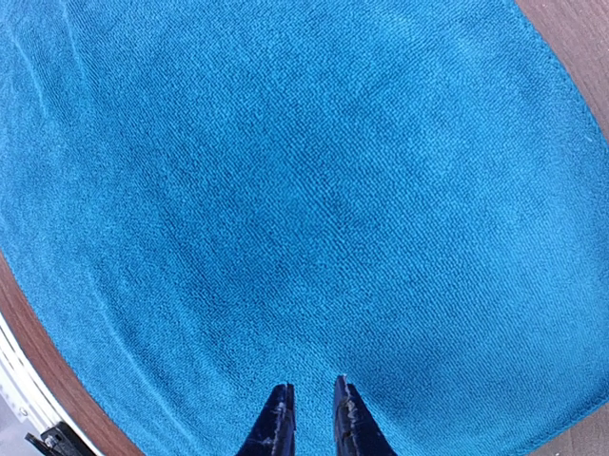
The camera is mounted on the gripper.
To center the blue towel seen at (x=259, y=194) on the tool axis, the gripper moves 0.7 inches to the left and 2.1 inches up.
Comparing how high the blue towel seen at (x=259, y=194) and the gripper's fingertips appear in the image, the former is higher.
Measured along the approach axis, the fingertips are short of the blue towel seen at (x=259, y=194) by 1.6 inches.
